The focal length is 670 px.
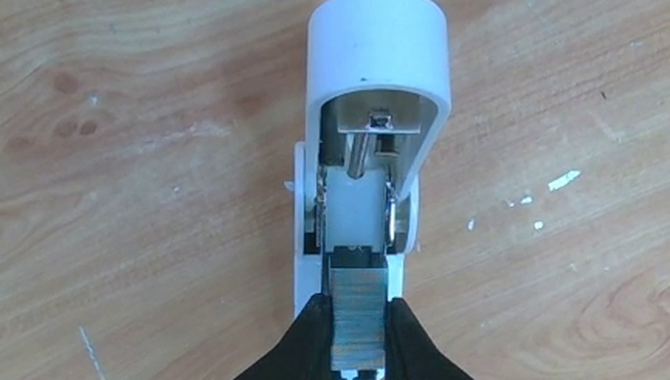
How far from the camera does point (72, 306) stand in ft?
0.57

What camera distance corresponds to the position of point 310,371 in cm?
9.8

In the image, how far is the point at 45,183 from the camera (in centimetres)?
16.7

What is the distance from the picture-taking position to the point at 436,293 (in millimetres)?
178

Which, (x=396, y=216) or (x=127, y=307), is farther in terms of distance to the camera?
(x=127, y=307)

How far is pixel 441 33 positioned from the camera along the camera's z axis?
10.1 centimetres

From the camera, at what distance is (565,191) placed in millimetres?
173

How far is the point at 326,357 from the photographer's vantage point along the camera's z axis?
112mm

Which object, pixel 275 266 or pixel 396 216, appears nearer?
pixel 396 216

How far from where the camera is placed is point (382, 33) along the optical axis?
0.308 feet

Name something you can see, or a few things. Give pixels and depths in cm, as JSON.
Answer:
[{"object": "white stapler", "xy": [376, 55], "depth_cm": 9.3}]

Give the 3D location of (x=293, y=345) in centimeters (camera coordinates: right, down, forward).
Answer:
(-0.7, 2.6, 11.1)

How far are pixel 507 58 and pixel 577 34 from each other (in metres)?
0.02

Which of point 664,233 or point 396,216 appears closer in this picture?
point 396,216

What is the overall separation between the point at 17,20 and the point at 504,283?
0.14 m

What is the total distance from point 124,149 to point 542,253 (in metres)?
0.11

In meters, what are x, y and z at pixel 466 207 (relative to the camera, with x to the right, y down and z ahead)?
(0.034, 0.005, 0.173)
